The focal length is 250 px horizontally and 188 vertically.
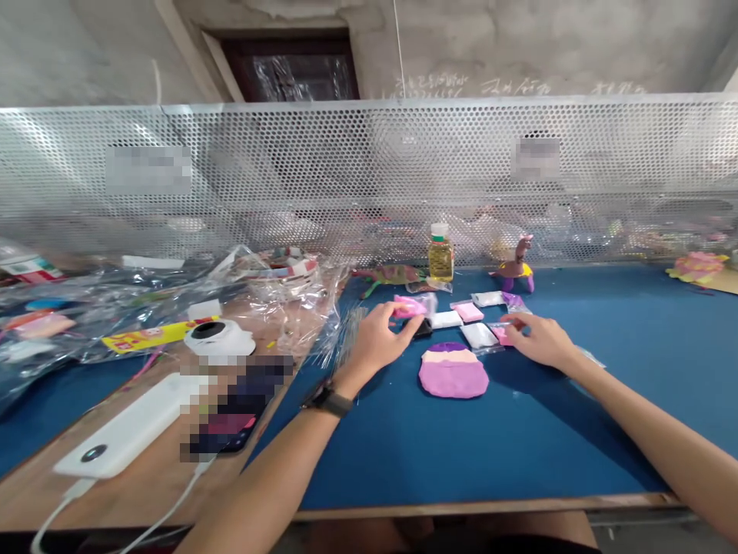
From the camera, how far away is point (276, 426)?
397mm

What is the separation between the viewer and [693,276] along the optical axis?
18.54 inches

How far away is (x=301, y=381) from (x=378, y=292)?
0.968 ft

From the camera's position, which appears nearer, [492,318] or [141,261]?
[492,318]

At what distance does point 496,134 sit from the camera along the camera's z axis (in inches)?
35.46

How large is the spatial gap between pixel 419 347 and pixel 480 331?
0.410 ft

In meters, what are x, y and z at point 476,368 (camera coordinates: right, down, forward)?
(0.174, 0.198, 0.380)

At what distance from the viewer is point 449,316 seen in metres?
0.49

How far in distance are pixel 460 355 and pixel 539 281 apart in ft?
1.25

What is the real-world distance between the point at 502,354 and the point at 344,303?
38.1cm

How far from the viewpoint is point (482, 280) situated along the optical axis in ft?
2.07

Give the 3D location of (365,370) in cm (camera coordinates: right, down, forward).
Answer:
(-0.2, 17.2, 35.9)

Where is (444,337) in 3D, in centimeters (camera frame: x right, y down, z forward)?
(14.4, 15.5, 45.7)

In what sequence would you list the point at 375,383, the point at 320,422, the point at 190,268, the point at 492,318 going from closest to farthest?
the point at 320,422, the point at 375,383, the point at 492,318, the point at 190,268

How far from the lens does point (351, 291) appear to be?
0.67 meters

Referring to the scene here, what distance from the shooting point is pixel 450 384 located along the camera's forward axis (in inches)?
14.15

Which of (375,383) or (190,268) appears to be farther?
(190,268)

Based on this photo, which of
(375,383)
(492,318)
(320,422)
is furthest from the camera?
(492,318)

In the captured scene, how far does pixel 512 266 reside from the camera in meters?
0.53

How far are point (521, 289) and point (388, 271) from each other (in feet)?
1.11

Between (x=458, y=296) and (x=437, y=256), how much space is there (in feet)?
0.46

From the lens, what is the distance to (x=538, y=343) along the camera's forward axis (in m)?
0.32

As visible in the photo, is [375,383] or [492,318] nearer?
[375,383]
